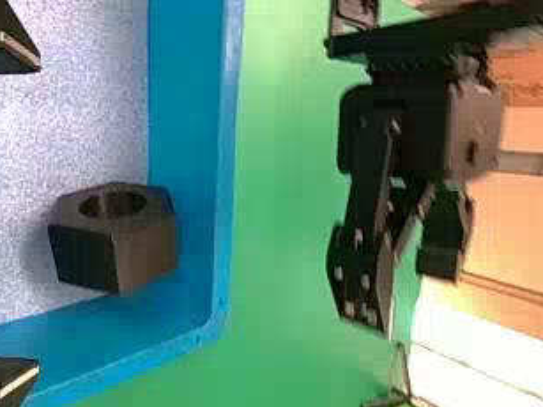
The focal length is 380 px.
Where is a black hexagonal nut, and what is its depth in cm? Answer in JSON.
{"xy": [110, 230], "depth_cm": 26.1}
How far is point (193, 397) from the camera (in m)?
0.475
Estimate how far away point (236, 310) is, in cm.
49.2
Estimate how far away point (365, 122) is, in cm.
17.5
